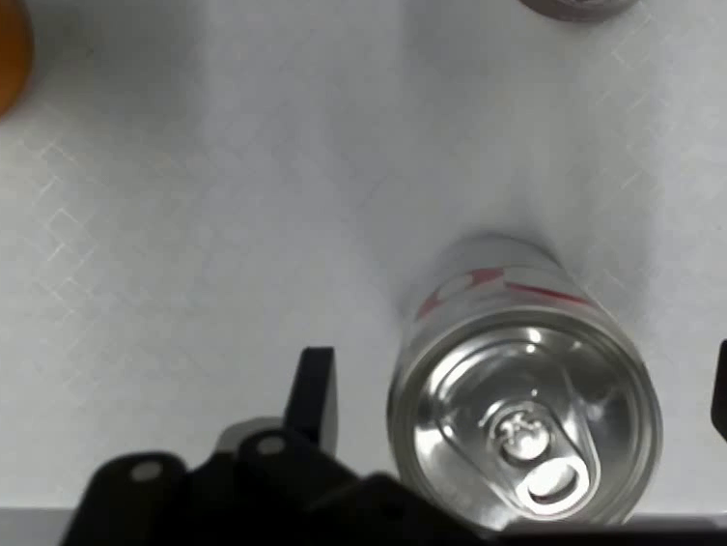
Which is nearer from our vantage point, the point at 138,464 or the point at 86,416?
the point at 138,464

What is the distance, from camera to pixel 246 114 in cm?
23.7

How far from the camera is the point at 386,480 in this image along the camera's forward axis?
0.314 feet

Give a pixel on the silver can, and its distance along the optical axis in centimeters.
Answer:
(527,415), 14.0 centimeters

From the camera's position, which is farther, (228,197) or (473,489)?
(228,197)

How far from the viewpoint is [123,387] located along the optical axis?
26.0cm

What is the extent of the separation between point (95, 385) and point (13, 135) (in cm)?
9.1

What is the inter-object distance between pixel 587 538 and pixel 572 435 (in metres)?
0.051

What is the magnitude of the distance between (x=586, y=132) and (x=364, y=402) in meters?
0.119

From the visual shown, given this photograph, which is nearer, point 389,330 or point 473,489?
point 473,489

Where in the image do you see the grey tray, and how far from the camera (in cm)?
(203,242), 24.6 cm

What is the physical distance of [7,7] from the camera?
0.738 ft

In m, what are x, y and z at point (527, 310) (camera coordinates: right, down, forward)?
(0.033, 0.007, 0.138)

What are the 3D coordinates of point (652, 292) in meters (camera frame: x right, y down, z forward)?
(0.098, 0.007, 0.234)

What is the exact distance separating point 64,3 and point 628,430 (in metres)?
0.215

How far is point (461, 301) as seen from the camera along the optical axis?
0.154m

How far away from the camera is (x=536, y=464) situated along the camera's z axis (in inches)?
5.54

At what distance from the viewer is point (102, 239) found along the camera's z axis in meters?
0.250

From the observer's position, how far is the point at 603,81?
0.223m
